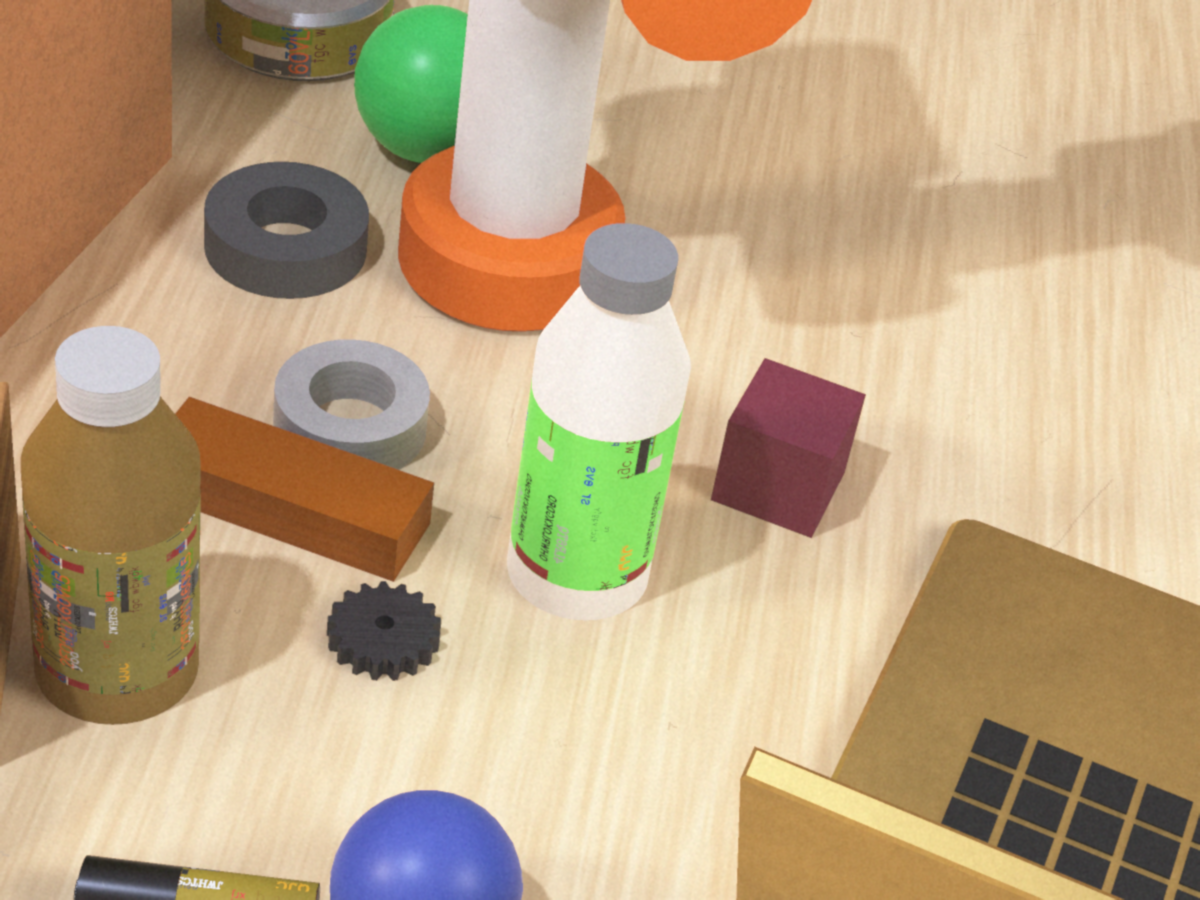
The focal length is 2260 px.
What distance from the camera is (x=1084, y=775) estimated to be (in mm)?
751

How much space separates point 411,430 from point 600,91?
0.268 metres

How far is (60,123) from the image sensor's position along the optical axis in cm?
84.8

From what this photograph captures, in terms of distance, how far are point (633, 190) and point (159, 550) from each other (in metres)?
0.359

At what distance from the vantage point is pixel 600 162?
99.1 centimetres

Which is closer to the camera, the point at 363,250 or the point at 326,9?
the point at 363,250

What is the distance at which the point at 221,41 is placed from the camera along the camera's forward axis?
3.299 feet

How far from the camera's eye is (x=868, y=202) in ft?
3.263

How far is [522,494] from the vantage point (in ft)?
2.532

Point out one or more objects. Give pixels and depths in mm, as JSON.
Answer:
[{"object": "block", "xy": [787, 447], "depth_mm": 812}]

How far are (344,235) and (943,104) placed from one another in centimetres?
31.7

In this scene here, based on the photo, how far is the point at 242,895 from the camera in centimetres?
66.4

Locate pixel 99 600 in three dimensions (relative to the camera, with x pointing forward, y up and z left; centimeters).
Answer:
(69.1, -4.6, 15.3)

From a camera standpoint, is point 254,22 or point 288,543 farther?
point 254,22

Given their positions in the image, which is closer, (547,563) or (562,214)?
(547,563)

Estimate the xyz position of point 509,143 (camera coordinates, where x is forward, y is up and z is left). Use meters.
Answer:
(0.857, 0.116, 0.034)

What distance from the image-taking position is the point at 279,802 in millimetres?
716

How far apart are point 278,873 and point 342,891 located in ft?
0.179
